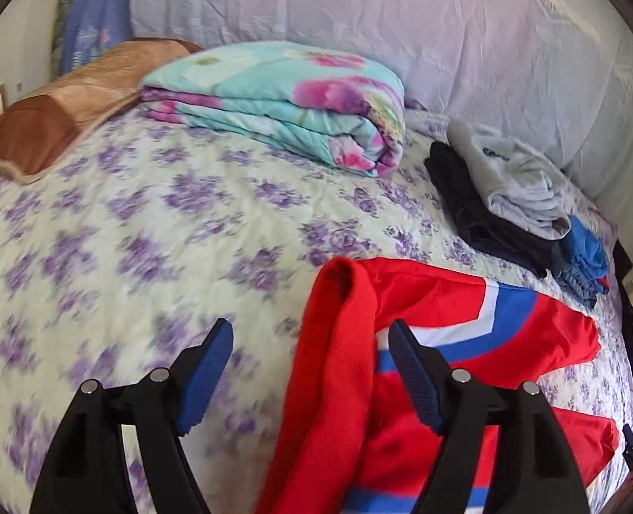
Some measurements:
i need the depth for point (319, 59)
[inches] 16.2 in
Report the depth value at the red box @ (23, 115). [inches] Not in view
What's the depth of the flowered bedspread @ (143, 232) in this frame in inches? 7.8 in
depth of point (174, 138)
[inches] 12.2 in
Give the depth of the folded floral quilt @ (280, 104) relative to the camera. [inches] 12.5 in
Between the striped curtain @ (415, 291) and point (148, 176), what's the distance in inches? No striped curtain visible
